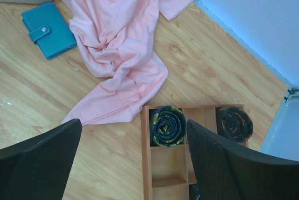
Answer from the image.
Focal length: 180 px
(1) how far do I still have to push forward to be even with the pink cloth at <117, 58>
Use cm.
Solution: 24.3 centimeters.
(2) How much space is there between your fingertips and the brown wooden compartment tray at <146, 158>, in cm?
Solution: 26.1 centimeters.
(3) gripper has to go left to reach the teal card holder at <48, 30>?
Solution: Yes.
(4) How much left-right adjustment before the fingers are lined up with the pink cloth at <117, 58>, in cm?
Solution: 4.2 centimeters left.
(5) By how much should the gripper move forward to bring its tips level with the teal card holder at <48, 30>, in cm?
Solution: 27.3 centimeters.
